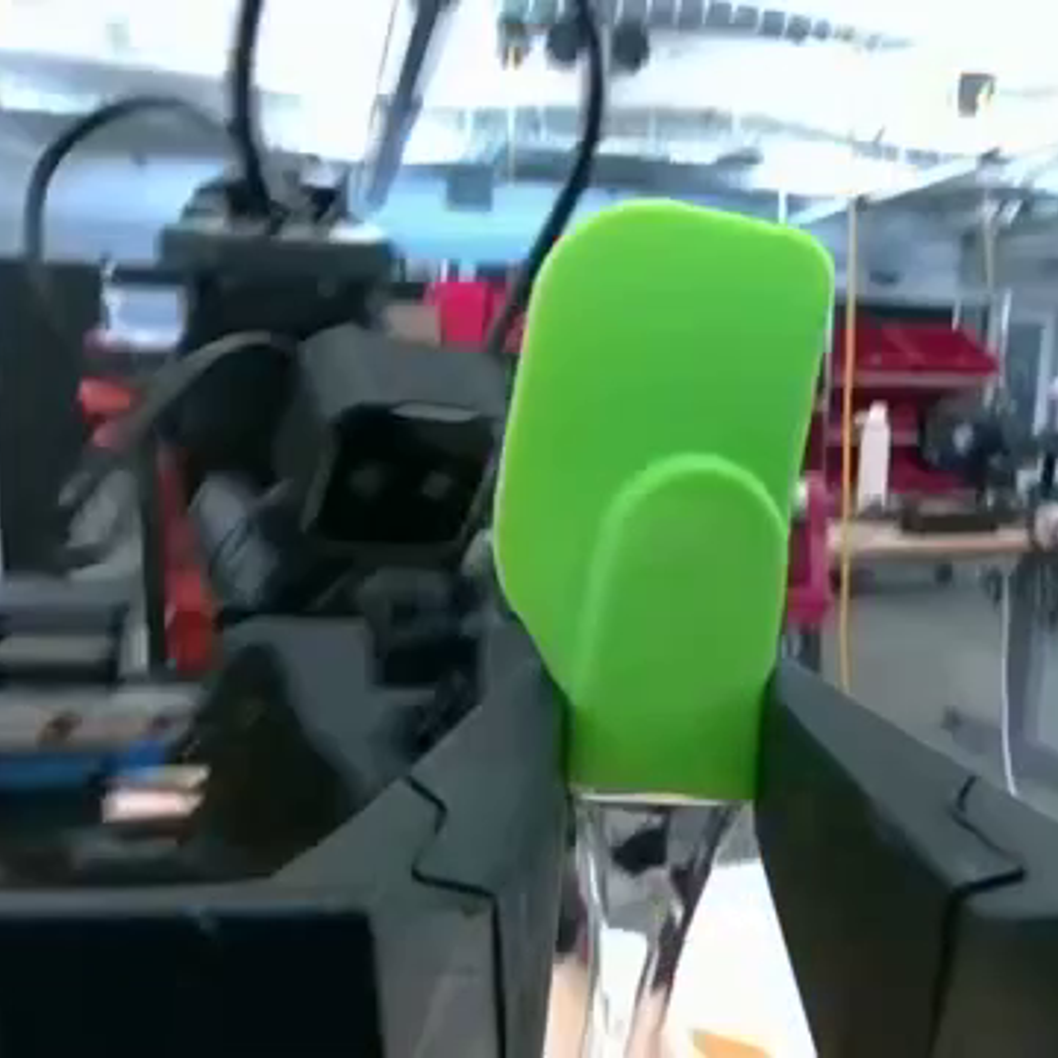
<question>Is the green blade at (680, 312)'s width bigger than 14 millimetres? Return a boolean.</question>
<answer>true</answer>
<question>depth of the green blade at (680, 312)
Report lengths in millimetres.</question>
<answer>94 millimetres</answer>
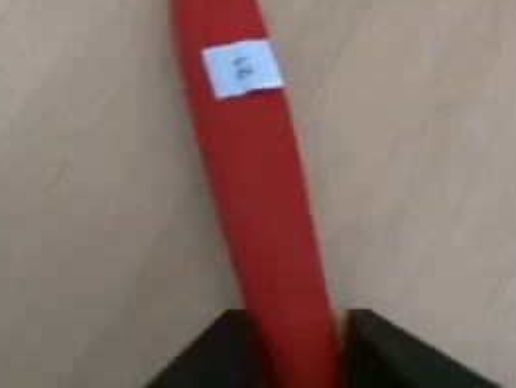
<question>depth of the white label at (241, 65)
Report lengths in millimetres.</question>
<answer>96 millimetres</answer>
